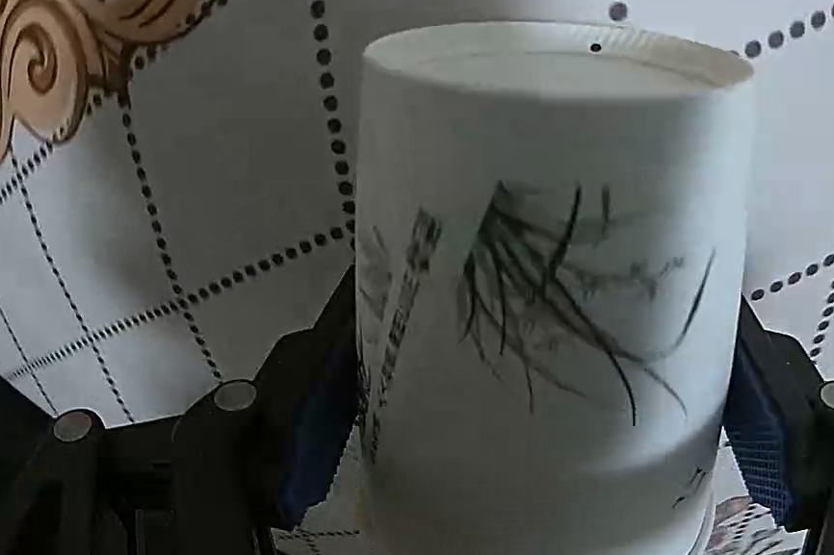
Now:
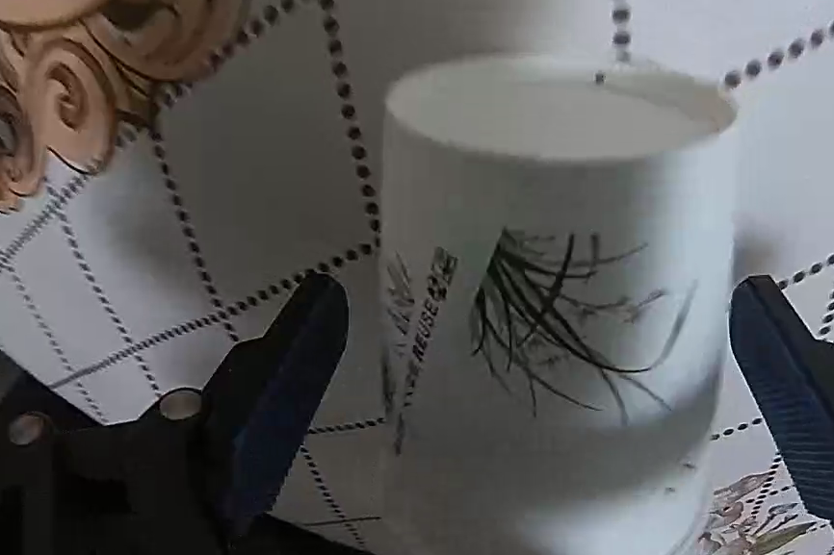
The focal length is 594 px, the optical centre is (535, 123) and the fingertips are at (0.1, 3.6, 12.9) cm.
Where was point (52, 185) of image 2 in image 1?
[16, 155]
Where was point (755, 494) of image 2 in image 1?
[738, 518]
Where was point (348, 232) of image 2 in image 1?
[319, 213]
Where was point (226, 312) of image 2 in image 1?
[186, 299]
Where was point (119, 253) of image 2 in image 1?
[80, 232]
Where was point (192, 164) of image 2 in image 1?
[159, 136]
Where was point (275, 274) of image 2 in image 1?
[240, 260]
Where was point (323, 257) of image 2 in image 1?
[290, 241]
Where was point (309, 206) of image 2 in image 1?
[279, 185]
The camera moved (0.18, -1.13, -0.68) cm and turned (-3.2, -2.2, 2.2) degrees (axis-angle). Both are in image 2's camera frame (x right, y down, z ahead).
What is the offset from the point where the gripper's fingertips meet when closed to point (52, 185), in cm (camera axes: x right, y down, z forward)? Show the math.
Match in image 1: (16, 155)
Lens distortion: significant, but it mostly cancels in the depth
Without the rotation = (16, 155) rotated by (3.2, 2.2, -2.2) degrees = (57, 140)
Disparity in y = 140 - 185 = -45 px
Pixels from centre = 140 - 123 = 17 px
Depth = (focal length · move down - pixels from centre · move ahead) / disparity = (594 · (-1.13) - 17 · (-0.68)) / (-45) = (-671.22 - (-11.56)) / (-45) = -659.66 / (-45) = 14.7 cm
Right of the camera ≈ -15.9 cm
Down from the camera ≈ 2.0 cm
Offset = (right, down, depth) - fingertips = (-15.9, 2.0, 14.7) - (0.1, 3.6, 12.9) = (-16.0, -1.6, 1.8) cm
Between the fingers? no
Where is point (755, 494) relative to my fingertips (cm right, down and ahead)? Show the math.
Match in image 1: (738, 518)
Lens distortion: too large to triangulate
Estimated depth ≈ 19.2 cm
Right of the camera ≈ 8.8 cm
Down from the camera ≈ 14.9 cm
Offset = (right, down, depth) - fingertips = (8.8, 14.9, 19.2) - (0.1, 3.6, 12.9) = (8.7, 11.3, 6.3) cm
Between the fingers? no
